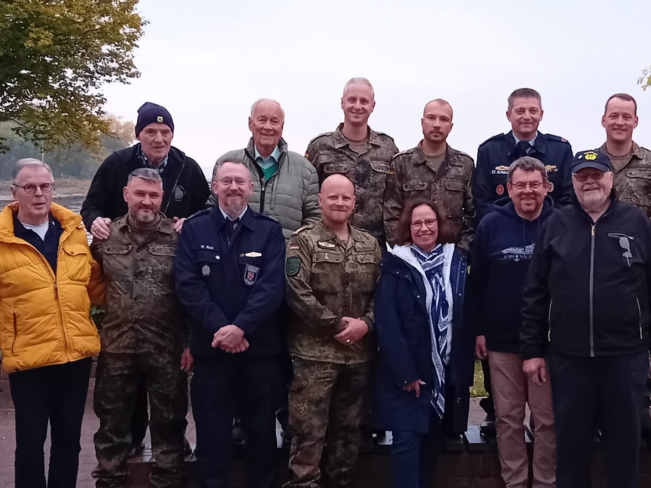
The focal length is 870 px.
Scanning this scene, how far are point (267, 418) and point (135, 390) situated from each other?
738 millimetres

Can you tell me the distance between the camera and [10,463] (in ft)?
21.6

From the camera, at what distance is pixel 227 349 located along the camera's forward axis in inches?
173

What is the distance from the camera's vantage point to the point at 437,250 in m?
4.56

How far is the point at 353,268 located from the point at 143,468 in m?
1.67

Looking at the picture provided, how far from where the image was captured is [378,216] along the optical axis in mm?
5237

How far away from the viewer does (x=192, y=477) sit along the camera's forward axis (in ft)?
16.2

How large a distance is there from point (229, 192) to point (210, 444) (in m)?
1.31

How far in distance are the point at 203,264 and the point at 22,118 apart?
1557cm

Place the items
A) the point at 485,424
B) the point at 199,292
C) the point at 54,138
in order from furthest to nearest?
the point at 54,138 > the point at 485,424 > the point at 199,292

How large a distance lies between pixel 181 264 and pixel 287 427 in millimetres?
1262

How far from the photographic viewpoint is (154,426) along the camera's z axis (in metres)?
4.76

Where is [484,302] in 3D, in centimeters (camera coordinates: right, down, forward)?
(86, 31, 461)

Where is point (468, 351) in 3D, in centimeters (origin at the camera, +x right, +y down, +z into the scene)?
(78, 59, 469)

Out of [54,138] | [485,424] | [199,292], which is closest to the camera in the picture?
[199,292]

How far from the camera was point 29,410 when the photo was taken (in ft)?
14.9

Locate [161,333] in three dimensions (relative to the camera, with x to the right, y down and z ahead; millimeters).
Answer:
(-834, 463, 4604)

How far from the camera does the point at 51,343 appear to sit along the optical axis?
14.5 feet

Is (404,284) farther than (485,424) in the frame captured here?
No

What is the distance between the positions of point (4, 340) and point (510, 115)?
302 centimetres

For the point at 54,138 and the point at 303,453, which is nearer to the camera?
the point at 303,453

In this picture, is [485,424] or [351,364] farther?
[485,424]

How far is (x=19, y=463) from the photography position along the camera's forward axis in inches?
182
